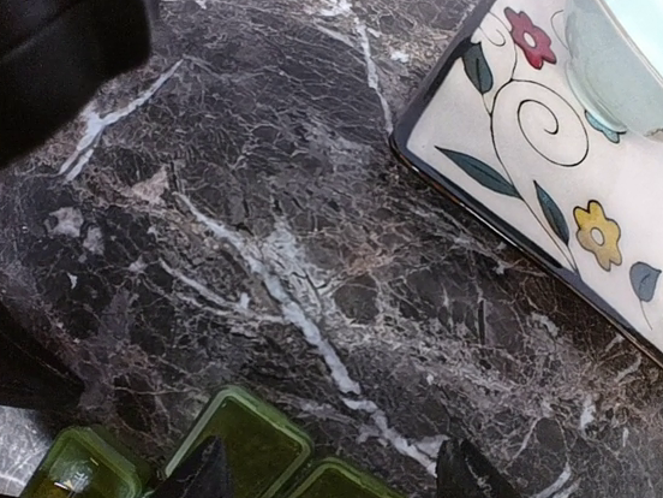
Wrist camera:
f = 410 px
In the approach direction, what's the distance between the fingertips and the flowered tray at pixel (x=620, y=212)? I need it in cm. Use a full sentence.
For the fingertips to be even with the flowered tray at pixel (x=620, y=212), the arm must advance 9.8 centimetres.
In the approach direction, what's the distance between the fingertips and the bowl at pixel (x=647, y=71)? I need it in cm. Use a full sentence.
For the fingertips to be even with the bowl at pixel (x=647, y=71), the arm must advance 7.3 centimetres.
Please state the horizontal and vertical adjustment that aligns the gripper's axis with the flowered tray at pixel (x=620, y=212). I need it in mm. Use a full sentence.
In the gripper frame, pointing the fingers straight at the flowered tray at pixel (x=620, y=212) calls for a shift of 139 millimetres to the right and 31 millimetres up.
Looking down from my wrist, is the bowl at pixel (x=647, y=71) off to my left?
No.
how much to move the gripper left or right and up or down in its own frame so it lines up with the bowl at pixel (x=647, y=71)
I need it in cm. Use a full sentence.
Aligning the claw with the bowl at pixel (x=647, y=71) in the gripper's frame takes 11.9 centimetres to the right and 9.9 centimetres up.
